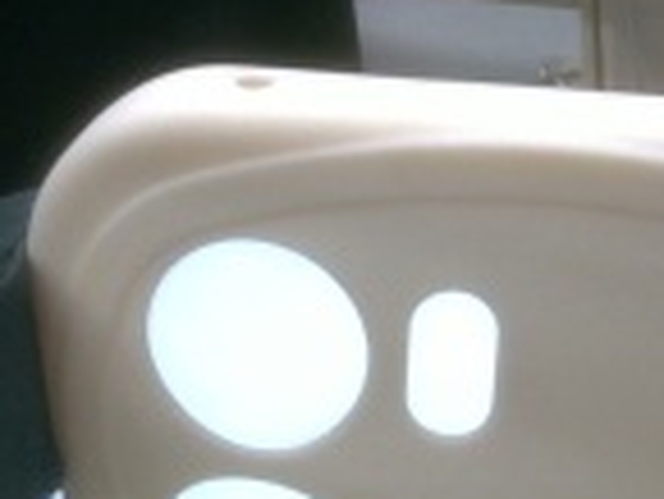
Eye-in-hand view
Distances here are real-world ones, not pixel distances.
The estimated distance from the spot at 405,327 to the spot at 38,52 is 56.0 inches.
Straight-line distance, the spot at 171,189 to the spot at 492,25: 104.9 inches.
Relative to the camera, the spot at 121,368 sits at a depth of 3.4 inches.
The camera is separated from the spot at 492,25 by 103.8 inches.
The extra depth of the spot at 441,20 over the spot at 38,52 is 52.8 inches.
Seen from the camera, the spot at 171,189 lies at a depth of 3.1 inches.
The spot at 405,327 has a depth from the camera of 3.1 inches.
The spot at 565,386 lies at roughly 3.1 inches from the camera.
